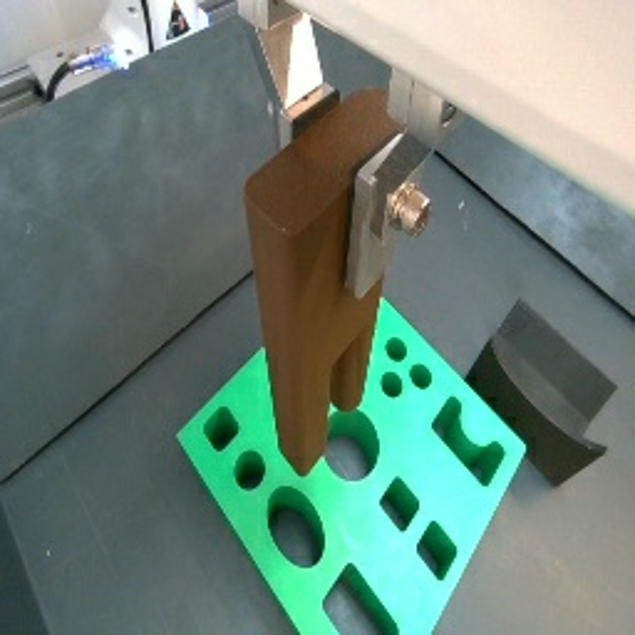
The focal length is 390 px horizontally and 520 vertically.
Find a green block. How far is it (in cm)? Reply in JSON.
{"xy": [249, 447], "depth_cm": 34.8}
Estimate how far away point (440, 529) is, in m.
0.330
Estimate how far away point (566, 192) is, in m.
0.529
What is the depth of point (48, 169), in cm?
35.8
